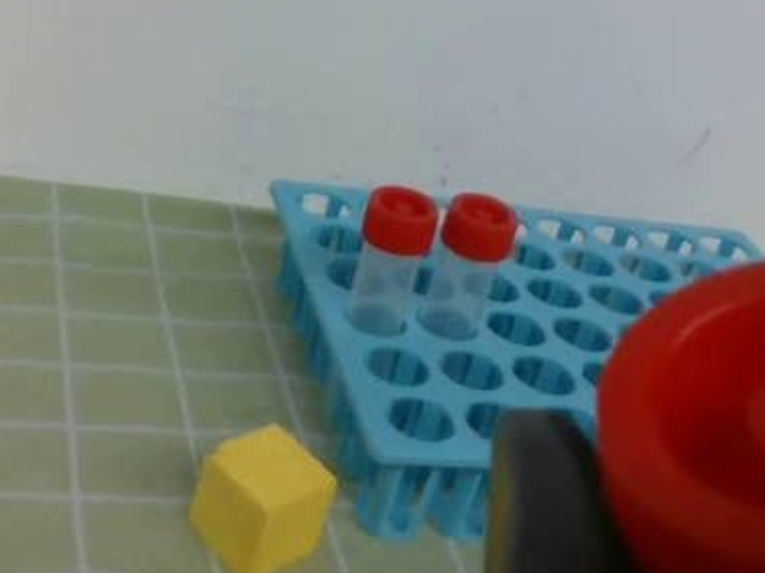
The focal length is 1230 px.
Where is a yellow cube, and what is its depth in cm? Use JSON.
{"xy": [261, 502], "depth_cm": 43.7}
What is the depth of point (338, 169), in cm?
71.1
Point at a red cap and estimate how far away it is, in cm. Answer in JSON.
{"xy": [397, 214], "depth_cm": 50.0}
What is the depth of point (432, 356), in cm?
51.5
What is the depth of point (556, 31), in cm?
68.7
